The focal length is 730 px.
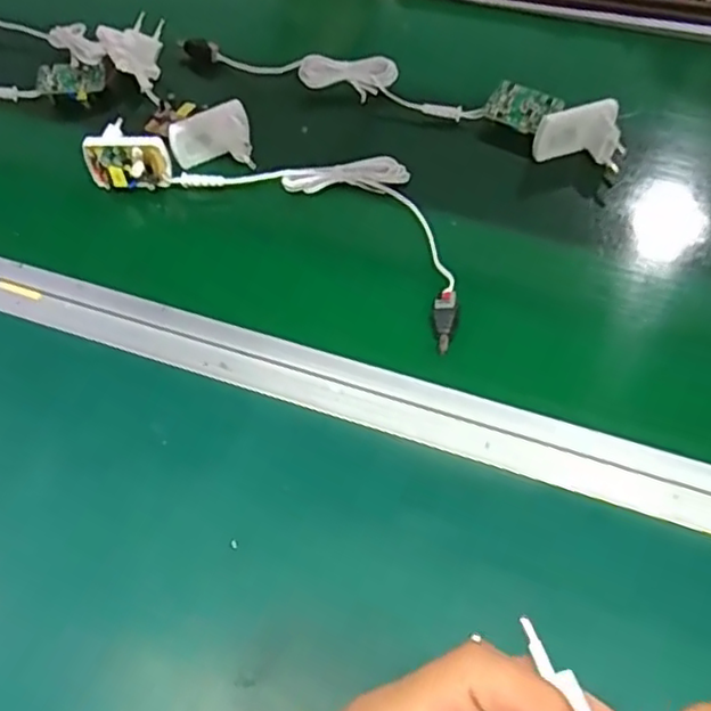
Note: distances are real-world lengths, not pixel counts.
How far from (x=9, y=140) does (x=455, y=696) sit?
0.613m

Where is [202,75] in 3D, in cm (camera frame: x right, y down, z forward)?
(-14.2, -25.9, 67.5)

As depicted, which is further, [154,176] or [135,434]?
[154,176]

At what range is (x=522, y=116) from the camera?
0.559m

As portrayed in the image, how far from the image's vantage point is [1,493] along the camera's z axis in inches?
16.17

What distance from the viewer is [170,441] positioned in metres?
0.421

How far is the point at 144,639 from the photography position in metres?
0.382

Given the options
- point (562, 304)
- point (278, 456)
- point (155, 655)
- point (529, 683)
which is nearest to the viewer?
point (529, 683)

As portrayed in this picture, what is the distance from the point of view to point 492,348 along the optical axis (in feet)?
2.366

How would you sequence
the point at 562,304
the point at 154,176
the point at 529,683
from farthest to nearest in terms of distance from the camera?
1. the point at 562,304
2. the point at 154,176
3. the point at 529,683

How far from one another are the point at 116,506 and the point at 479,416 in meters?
0.213

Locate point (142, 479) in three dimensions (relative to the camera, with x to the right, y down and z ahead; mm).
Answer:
(-121, 70, 414)

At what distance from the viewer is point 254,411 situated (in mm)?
421

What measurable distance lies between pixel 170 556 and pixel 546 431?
222mm

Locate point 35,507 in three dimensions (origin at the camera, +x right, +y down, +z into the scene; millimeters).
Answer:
(-179, 85, 409)

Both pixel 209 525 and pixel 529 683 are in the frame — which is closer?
pixel 529 683

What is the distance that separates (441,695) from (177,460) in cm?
25.2

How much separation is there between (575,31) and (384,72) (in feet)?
0.703

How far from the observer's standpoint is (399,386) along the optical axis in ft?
1.446

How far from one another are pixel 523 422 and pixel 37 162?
1.593ft

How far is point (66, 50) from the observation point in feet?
2.154

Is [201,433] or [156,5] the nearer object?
[201,433]

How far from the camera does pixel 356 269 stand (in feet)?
1.861
